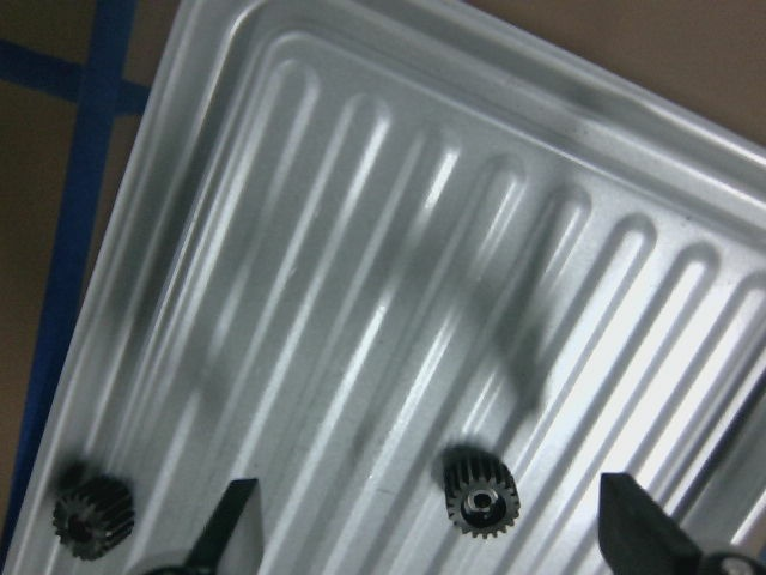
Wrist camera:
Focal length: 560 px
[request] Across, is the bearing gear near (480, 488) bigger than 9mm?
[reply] yes
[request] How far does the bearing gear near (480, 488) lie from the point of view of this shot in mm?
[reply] 162mm
